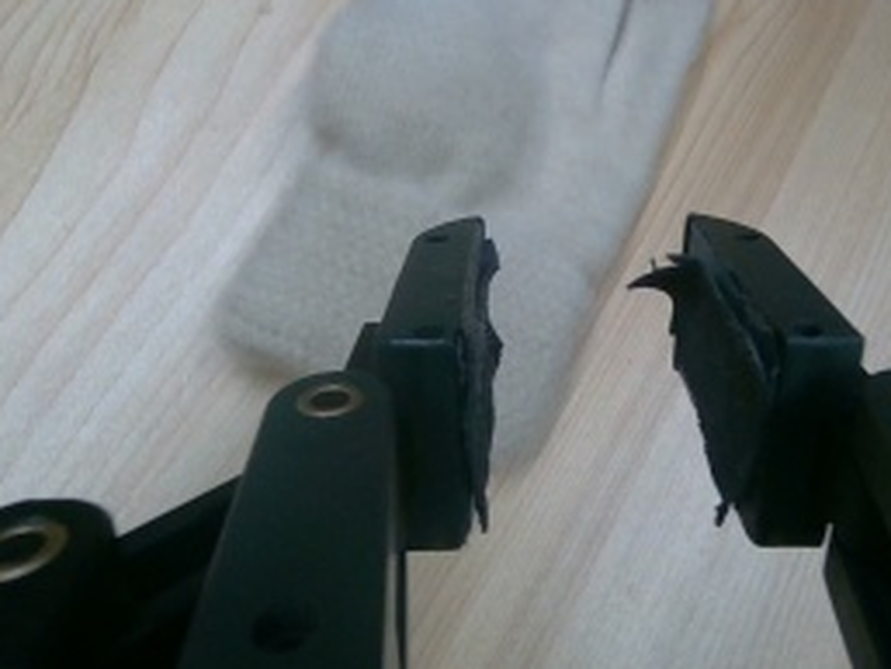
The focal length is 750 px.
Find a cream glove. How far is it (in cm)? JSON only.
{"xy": [494, 81], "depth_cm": 19.7}
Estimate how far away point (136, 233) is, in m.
0.179
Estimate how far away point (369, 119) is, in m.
0.180
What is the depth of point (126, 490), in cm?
15.8
